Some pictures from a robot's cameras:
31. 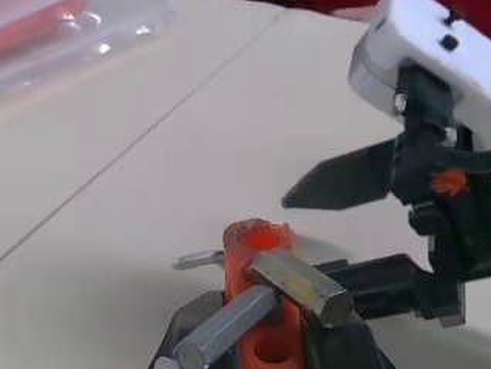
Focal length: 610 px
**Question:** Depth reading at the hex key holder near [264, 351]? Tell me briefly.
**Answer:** About 7.8cm from the camera.

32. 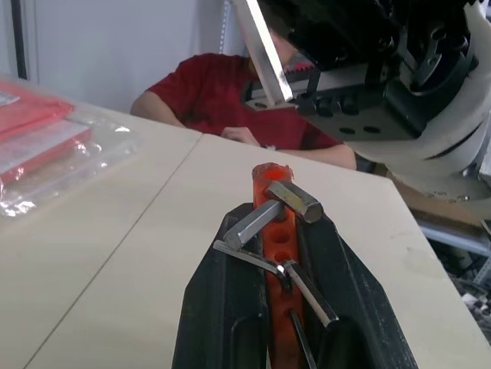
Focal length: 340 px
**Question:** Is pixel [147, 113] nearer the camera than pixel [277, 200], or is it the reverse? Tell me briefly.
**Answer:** Should be pixel [277, 200].

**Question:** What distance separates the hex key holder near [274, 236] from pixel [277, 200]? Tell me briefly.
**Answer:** Close to 0.8cm.

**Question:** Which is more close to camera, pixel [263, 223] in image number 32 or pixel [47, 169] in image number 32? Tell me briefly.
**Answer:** The nearer one is pixel [263, 223] in image number 32.

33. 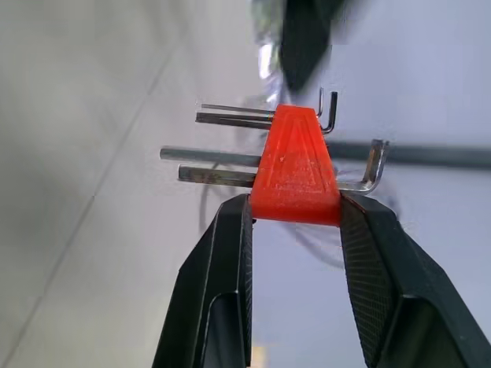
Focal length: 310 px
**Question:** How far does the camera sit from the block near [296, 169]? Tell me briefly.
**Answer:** 10.6cm, roughly.

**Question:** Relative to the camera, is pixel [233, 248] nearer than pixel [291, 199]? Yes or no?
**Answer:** yes

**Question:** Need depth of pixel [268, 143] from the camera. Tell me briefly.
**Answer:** 11.4cm, roughly.

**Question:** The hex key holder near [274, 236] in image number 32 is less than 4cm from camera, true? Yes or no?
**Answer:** no

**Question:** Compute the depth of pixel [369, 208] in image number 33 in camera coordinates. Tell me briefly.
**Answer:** About 7.9cm.

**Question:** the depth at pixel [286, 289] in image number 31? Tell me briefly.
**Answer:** That's 8.0cm.

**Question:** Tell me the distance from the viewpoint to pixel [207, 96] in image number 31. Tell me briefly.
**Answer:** Its depth is about 46.5cm.

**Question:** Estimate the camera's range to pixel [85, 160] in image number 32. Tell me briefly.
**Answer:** It's about 42.2cm away.

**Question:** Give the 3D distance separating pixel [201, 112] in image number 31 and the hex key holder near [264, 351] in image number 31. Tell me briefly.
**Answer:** roughly 37.2cm

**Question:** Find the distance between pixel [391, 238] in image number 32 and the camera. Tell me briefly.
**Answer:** 47.3cm or so.

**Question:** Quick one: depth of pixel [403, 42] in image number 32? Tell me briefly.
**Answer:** Its depth is about 10.1cm.

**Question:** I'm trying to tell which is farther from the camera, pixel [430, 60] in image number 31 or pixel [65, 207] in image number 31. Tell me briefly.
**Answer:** Pixel [65, 207] in image number 31, by depth.

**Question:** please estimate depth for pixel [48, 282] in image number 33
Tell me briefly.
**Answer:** Estimated at 21.5cm.

